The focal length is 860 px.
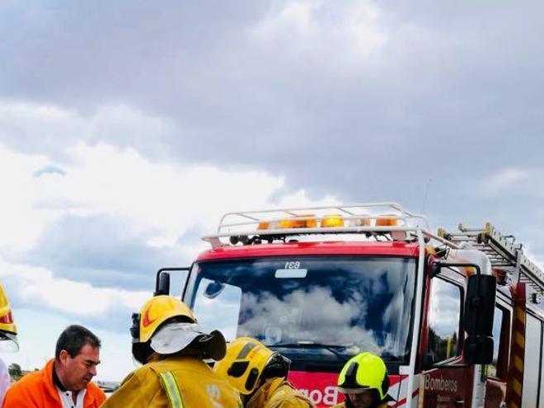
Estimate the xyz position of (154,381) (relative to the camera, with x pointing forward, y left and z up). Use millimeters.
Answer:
(3232, 441, -666)

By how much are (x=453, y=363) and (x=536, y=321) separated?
321 cm

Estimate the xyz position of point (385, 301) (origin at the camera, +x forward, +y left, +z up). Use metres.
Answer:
(6.50, -0.86, -0.73)

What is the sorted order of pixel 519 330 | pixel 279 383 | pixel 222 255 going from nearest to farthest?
pixel 279 383, pixel 222 255, pixel 519 330

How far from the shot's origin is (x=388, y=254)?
6.70 meters

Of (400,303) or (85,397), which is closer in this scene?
(85,397)

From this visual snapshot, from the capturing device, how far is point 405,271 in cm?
656

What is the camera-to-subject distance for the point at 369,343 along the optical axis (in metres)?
6.36

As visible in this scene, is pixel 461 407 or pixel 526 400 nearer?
pixel 461 407

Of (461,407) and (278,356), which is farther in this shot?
(461,407)

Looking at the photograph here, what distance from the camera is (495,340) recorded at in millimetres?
8541

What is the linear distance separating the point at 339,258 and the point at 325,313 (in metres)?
0.52

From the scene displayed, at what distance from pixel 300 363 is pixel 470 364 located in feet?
4.10

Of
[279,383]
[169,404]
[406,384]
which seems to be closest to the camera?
[169,404]

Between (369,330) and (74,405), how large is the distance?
7.77ft

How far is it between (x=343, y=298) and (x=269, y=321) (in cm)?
63

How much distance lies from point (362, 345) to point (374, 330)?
161 mm

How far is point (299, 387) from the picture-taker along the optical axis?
20.5 feet

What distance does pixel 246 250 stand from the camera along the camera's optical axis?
24.3 feet

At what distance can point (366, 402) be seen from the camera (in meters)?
5.21

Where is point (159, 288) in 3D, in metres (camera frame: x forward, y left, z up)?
(7.77, 1.02, -0.77)

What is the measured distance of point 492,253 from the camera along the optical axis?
9643 mm

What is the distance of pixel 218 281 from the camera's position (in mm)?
7351
